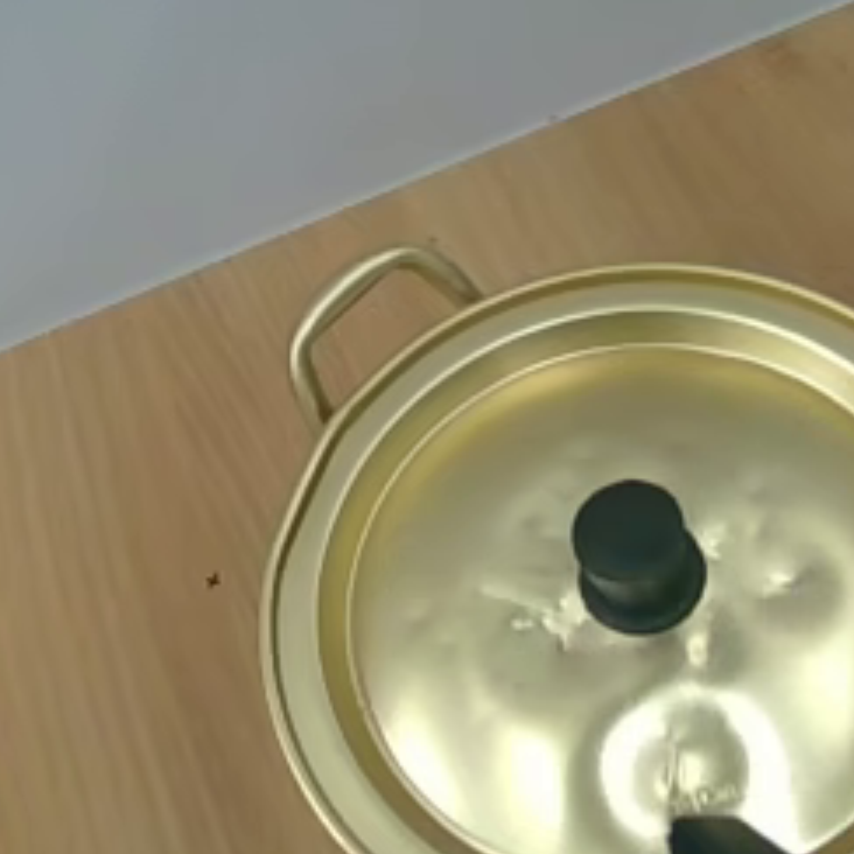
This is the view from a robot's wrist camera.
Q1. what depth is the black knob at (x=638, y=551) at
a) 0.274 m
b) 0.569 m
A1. a

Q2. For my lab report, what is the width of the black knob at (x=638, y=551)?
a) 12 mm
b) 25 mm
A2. b

